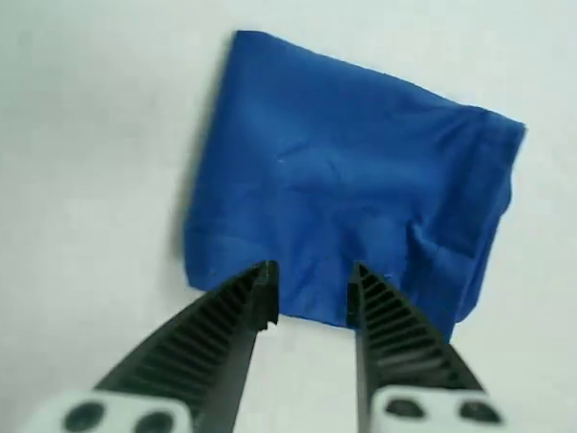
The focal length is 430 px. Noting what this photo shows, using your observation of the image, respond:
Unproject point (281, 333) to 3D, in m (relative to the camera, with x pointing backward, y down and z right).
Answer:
(-0.242, 0.065, -0.004)

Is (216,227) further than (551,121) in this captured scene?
No

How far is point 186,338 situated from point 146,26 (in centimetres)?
19.0

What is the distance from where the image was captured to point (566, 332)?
266 millimetres

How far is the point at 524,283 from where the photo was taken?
26.2 centimetres

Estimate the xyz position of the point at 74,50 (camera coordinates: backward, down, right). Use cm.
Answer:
(-22.4, -8.5, -10.9)

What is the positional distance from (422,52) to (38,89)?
20.9 centimetres

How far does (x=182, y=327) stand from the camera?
0.100 meters

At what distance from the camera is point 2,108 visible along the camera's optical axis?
22.0 centimetres

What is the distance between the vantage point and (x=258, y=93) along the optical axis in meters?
0.218

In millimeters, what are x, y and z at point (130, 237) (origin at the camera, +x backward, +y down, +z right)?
(-230, 11, -83)

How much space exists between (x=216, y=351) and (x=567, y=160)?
263mm

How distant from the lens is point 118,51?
0.745 ft

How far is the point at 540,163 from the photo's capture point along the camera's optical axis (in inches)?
10.31

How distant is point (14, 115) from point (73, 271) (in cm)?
8.4

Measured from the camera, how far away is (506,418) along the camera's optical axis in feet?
0.234

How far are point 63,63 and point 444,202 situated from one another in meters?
0.212

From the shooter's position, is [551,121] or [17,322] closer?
[17,322]

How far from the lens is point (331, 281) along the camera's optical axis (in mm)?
229

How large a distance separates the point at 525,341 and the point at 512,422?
22.5 centimetres

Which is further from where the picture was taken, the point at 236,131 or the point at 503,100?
the point at 503,100
